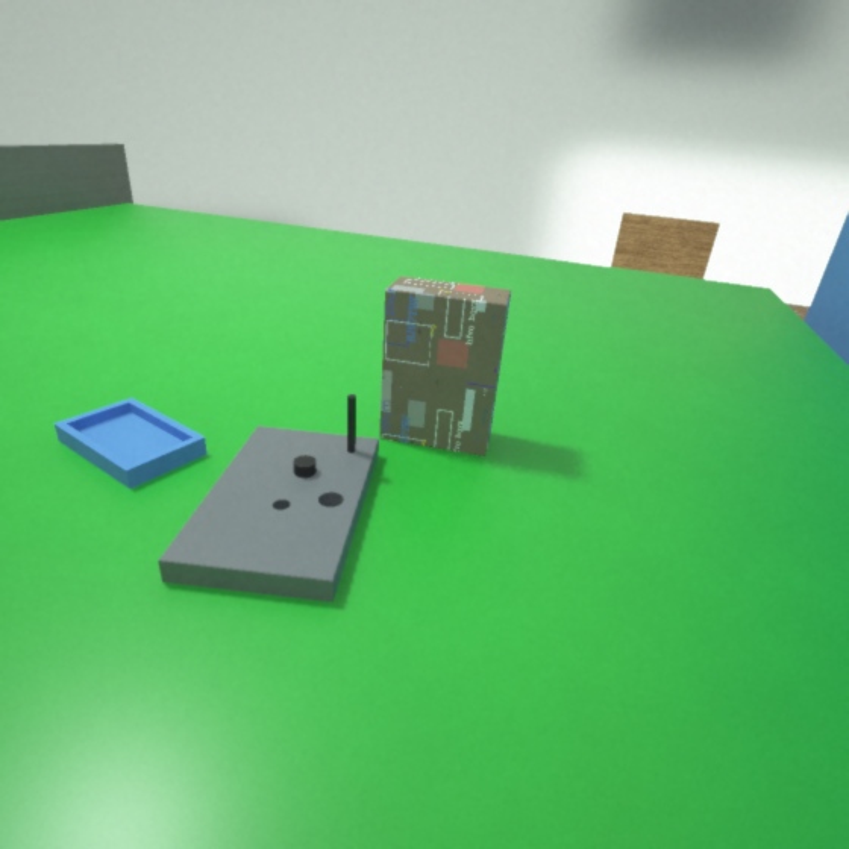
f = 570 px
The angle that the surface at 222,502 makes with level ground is 0°.
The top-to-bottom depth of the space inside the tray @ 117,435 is 0.8 cm.
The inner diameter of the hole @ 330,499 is 1.5 cm.
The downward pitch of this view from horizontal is 28°.
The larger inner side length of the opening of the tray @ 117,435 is 7.5 cm.
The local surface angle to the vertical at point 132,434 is 90°.
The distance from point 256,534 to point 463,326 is 17.8 cm.
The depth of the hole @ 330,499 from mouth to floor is 0.9 cm.
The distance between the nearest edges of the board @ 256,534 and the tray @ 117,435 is 2.8 cm.
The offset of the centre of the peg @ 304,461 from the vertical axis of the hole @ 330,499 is 3.3 cm.
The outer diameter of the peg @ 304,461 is 1.4 cm.
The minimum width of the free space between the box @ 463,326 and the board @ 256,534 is 2.3 cm.
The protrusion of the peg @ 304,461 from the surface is 0.8 cm.
